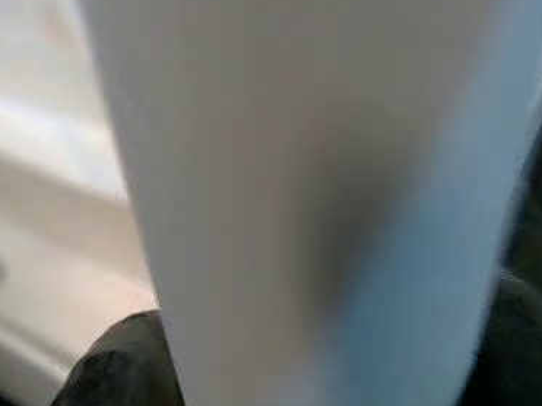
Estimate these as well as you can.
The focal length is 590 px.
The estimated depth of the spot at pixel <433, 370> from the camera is 5.7 cm.
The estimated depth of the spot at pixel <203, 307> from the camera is 5.3 cm.
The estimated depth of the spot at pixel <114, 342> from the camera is 7.2 cm.
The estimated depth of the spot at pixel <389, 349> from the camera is 5.4 cm.
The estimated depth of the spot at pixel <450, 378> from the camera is 5.9 cm.
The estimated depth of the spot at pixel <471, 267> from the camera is 5.4 cm.
